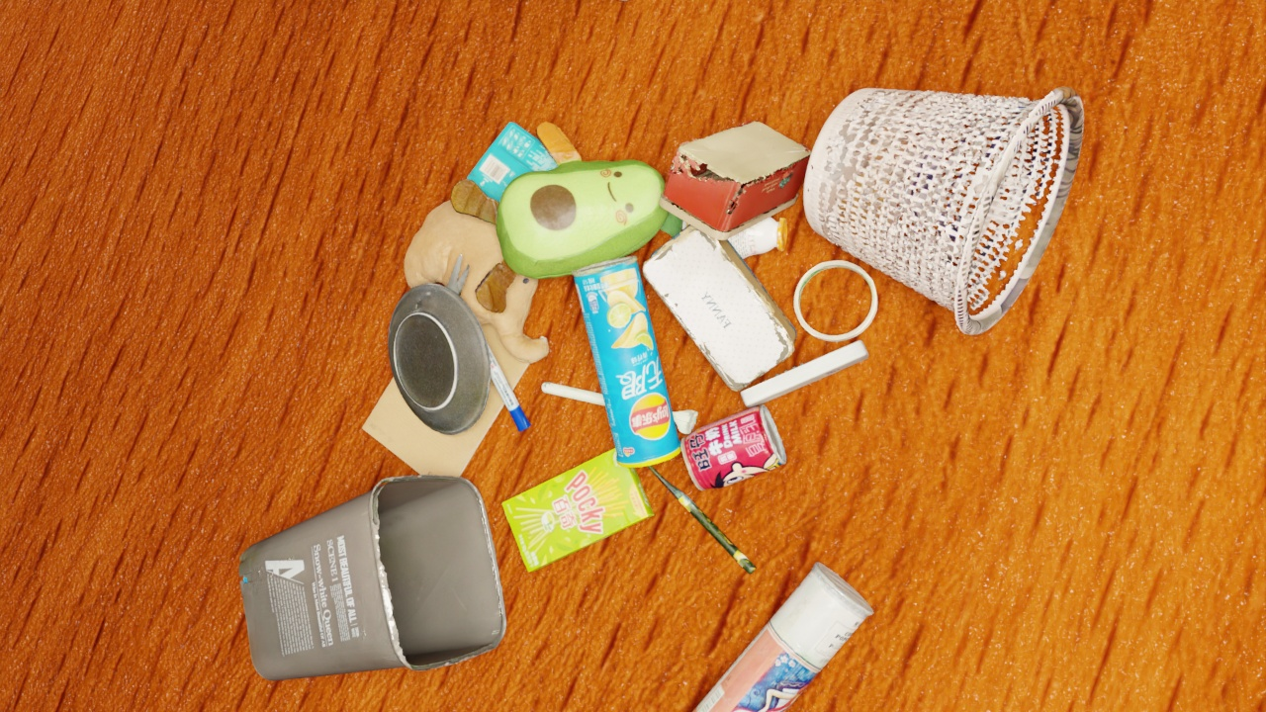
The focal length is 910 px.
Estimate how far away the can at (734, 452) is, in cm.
94.1
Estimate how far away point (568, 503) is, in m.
1.00
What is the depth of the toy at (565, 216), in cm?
99.1
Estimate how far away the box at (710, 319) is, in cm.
93.9
